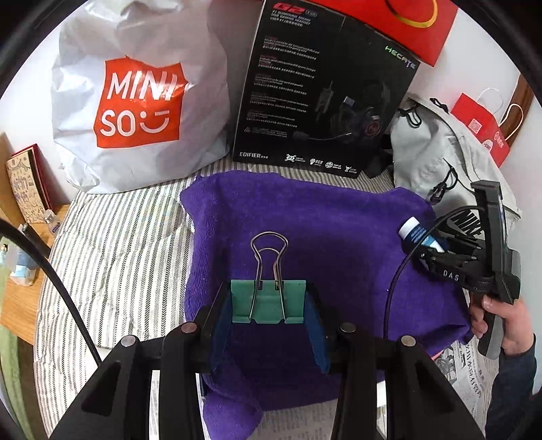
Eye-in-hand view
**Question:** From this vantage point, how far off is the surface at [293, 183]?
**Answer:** ~22.1 cm.

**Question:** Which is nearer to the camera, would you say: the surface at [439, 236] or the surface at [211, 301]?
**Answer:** The surface at [211, 301].

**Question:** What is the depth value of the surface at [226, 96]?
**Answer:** ~18.9 cm.

